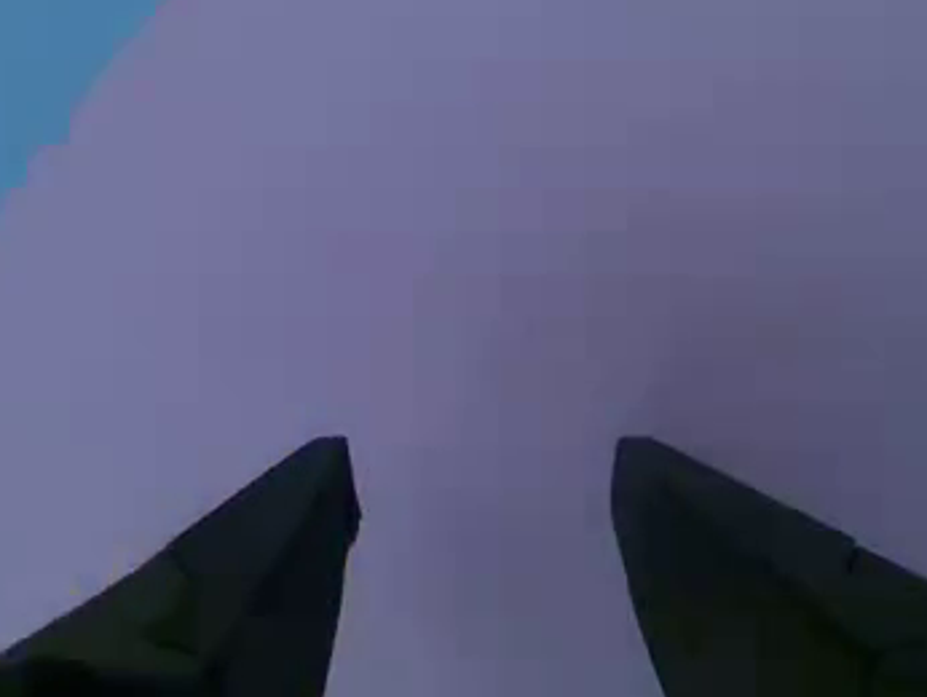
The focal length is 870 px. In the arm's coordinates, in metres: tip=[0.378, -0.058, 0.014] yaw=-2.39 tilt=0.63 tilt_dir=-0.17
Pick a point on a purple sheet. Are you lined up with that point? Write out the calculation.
Purple sheet: at (730, 151)
Going straight down, the gripper lands at: (528, 474)
Offset right in the picture ≈ 0.030 m
Offset up in the picture ≈ 0.043 m
Picture right, in the arm's axes = (cos(yaw), sin(yaw)) = (cos(-2.39), sin(-2.39)) = (-0.731, -0.683)
Picture up, in the arm's axes = (-sin(yaw), cos(yaw)) = (0.683, -0.731)
Move = offset right · picture right + offset up · picture up = 0.030 · (-0.731, -0.683) + 0.043 · (0.683, -0.731) = (0.007, -0.052) m
New position = tip + move = (0.378, -0.058) + (0.007, -0.052) = (0.385, -0.110) m
Length of the move = √(0.007² + (-0.052)²) = 0.052 m
Lined up (within 0.02 m)? 0.052 ≥ 0.02, so no
